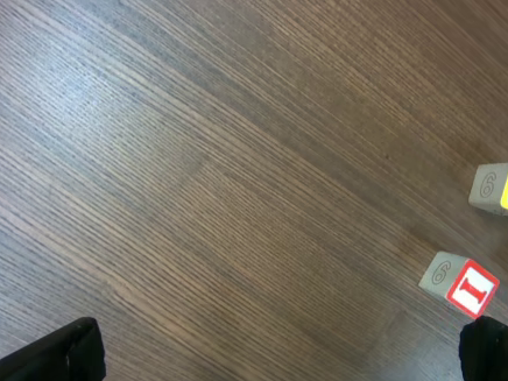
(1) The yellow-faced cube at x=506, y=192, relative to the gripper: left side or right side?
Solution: The yellow-faced cube at x=506, y=192? right.
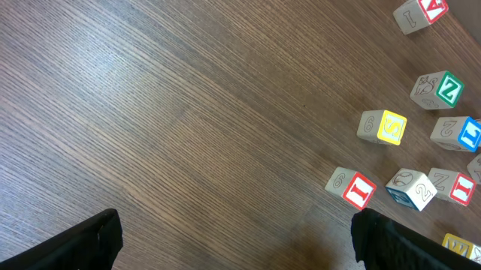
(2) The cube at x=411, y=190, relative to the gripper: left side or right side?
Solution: The cube at x=411, y=190? right.
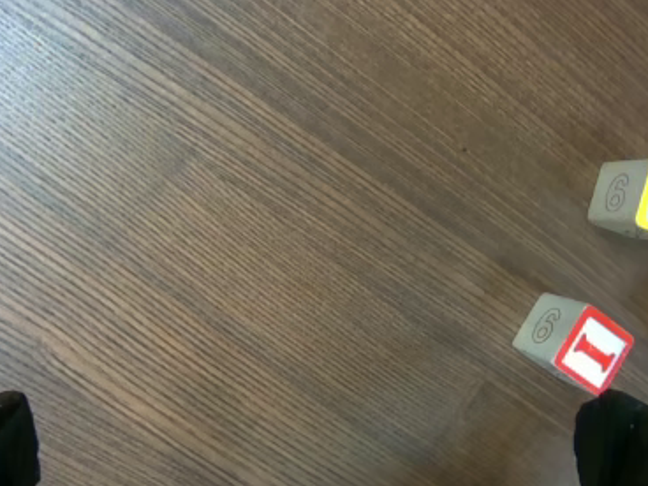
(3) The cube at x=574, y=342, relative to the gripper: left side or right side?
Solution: The cube at x=574, y=342? right.
